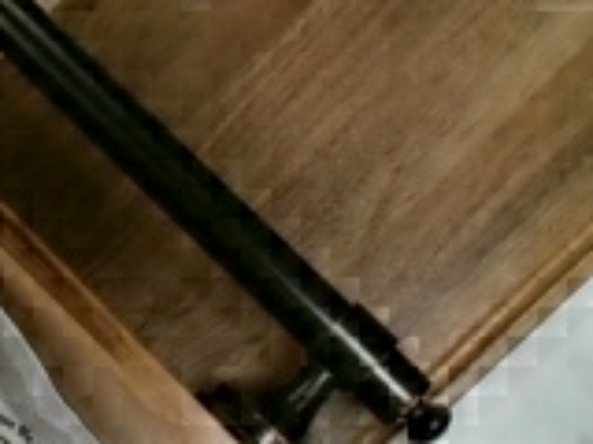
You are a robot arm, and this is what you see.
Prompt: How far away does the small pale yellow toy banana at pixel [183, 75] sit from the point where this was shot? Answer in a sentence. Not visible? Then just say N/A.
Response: N/A

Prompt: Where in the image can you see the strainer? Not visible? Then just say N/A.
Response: N/A

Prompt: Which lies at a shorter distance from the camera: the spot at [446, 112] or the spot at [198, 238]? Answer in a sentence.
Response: I'd say the spot at [198, 238].

